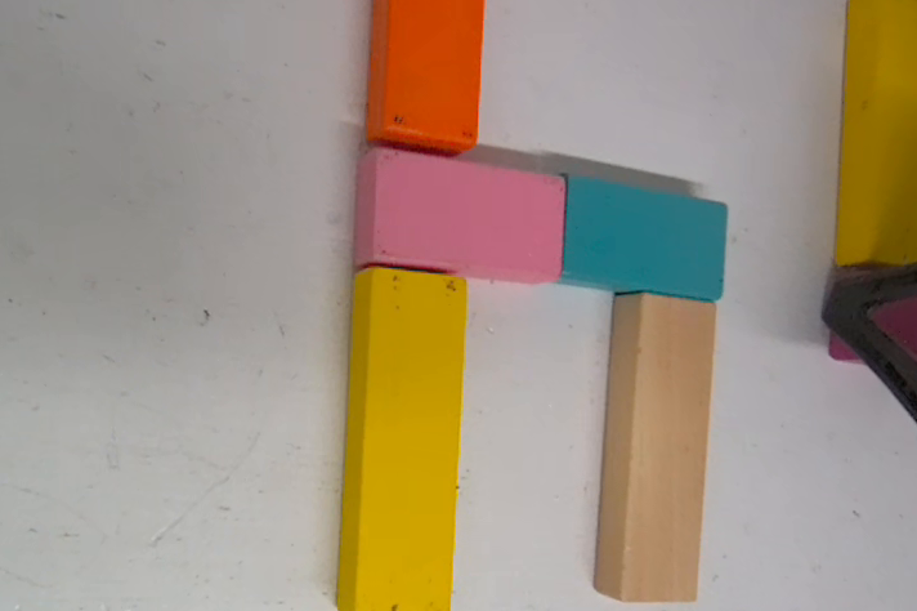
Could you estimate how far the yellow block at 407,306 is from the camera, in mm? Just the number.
232
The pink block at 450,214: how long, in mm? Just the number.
60
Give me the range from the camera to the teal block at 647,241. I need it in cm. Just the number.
25.8
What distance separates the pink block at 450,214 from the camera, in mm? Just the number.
235
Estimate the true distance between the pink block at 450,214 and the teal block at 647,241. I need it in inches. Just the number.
2.6
